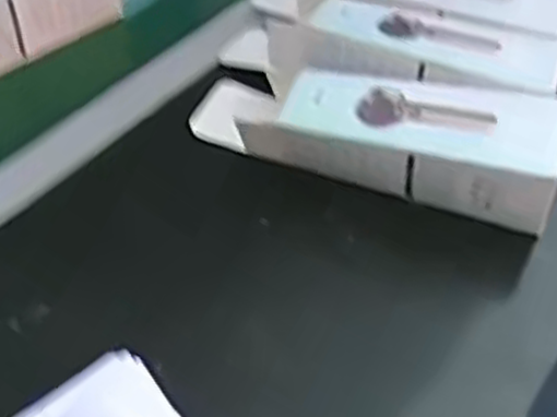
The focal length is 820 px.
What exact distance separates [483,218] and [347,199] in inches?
3.24

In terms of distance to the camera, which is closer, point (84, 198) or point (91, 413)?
point (91, 413)

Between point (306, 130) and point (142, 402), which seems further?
point (306, 130)

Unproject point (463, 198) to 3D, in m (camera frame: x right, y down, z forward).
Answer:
(0.109, -0.006, 0.479)

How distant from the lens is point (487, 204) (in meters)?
0.477

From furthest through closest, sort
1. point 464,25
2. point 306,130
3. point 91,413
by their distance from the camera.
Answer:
1. point 464,25
2. point 306,130
3. point 91,413

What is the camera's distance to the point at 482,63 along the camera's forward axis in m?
0.498

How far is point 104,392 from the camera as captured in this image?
0.364 metres

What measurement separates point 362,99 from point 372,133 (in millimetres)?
27

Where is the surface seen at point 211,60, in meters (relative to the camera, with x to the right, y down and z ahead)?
(-0.050, -0.110, 0.605)

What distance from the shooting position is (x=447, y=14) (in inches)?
21.36

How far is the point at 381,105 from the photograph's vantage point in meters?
0.471

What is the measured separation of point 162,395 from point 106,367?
0.101 ft

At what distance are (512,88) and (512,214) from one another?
0.244 ft

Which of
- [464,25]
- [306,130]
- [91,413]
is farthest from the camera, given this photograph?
[464,25]

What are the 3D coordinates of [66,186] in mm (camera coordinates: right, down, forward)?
(-125, -13, 482)

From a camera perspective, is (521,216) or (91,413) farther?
(521,216)

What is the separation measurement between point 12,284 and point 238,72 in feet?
0.739

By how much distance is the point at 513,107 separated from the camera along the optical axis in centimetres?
46.6

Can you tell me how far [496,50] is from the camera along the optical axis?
51.0 centimetres

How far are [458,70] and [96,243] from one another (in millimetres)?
239

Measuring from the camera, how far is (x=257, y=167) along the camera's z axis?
520 millimetres

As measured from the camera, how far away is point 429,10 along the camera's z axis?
0.544 metres
